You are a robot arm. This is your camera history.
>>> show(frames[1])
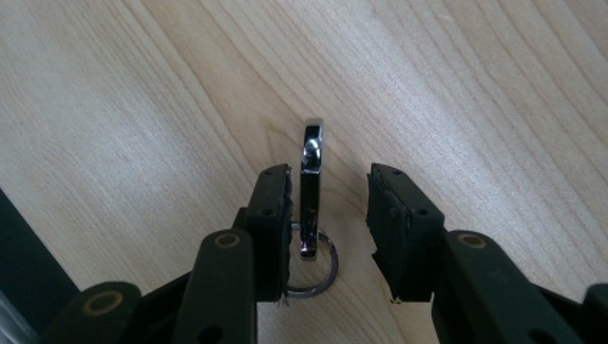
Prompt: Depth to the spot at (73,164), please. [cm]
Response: 12.1 cm

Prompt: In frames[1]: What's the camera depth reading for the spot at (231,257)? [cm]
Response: 6.5 cm

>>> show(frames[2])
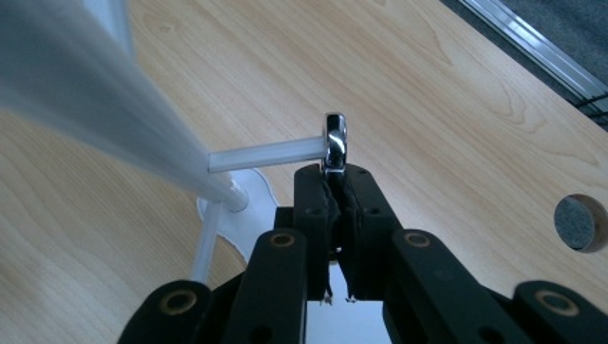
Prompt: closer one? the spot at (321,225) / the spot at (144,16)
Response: the spot at (321,225)

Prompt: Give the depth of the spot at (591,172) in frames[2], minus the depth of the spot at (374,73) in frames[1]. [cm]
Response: 15.7 cm

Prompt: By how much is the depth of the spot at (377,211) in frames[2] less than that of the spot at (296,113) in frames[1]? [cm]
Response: 3.3 cm

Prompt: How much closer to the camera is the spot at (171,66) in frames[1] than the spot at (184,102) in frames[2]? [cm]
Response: 15.2 cm

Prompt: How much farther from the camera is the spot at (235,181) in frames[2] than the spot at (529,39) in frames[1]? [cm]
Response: 13.8 cm

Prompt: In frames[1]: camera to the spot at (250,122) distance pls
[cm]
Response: 11.6 cm

